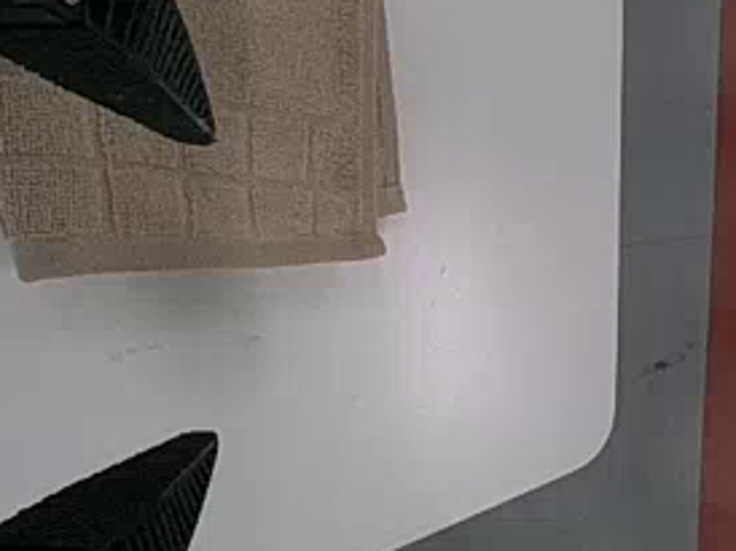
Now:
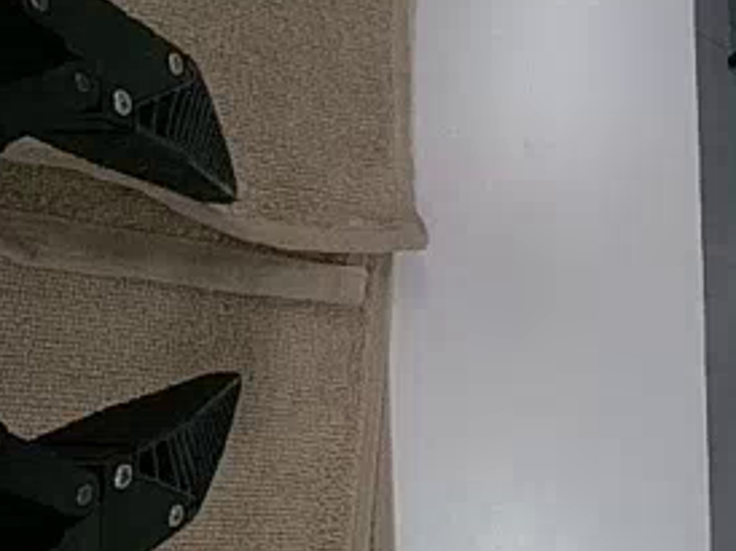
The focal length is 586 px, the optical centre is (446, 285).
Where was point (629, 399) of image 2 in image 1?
out of view
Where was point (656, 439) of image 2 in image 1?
out of view
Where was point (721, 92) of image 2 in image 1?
out of view
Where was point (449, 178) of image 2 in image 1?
out of view
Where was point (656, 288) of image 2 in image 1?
out of view
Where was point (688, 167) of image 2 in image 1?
out of view
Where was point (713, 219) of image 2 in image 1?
out of view
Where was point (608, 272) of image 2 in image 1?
out of view
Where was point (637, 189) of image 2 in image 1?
out of view
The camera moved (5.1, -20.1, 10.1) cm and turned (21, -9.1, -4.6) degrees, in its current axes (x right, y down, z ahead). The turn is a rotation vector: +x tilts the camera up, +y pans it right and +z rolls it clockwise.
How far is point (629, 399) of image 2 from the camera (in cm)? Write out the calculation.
Same point in image 1: out of view, so can't triangulate
Estimated depth ≈ 30.9 cm
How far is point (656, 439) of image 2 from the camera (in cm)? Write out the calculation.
Same point in image 1: out of view, so can't triangulate
Estimated depth ≈ 31.3 cm
